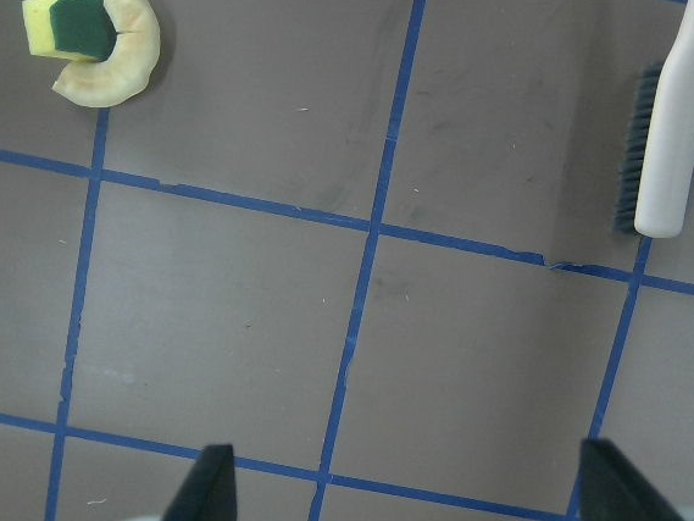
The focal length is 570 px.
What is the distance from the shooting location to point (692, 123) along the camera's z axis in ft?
1.416

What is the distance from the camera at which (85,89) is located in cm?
46.8

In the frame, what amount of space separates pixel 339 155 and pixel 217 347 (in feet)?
0.672

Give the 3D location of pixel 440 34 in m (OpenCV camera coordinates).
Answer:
(0.079, -0.189, 0.470)

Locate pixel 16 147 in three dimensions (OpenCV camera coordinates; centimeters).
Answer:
(-28.7, -9.9, 49.6)

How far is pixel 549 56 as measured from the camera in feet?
1.543

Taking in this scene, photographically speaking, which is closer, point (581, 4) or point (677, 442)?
point (581, 4)

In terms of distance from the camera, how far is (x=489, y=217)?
494 millimetres

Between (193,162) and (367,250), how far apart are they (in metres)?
0.170

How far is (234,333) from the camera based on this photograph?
1.695 feet

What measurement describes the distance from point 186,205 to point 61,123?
127mm

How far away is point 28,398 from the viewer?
0.532 m

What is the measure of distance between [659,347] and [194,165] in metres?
0.447

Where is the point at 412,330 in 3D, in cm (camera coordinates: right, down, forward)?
(6.0, 6.3, 51.2)

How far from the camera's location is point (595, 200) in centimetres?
48.8

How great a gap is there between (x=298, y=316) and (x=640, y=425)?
33.4cm

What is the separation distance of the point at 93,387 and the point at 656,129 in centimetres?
53.0

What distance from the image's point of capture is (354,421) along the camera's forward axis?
528 mm

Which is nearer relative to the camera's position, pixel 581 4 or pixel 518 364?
pixel 581 4

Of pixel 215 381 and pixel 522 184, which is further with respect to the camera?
pixel 215 381

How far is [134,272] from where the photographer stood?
0.510m
